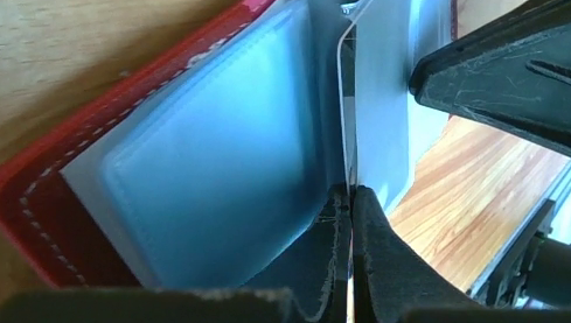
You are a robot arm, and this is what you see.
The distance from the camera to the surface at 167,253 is 10 centimeters.
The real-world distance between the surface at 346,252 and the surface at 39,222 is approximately 5 centimeters.
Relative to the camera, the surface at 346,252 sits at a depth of 10 centimeters.
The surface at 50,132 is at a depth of 9 centimeters.
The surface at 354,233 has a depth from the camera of 11 centimeters.
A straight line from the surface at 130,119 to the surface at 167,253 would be 3 centimeters long.
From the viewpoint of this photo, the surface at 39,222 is 9 centimeters away.
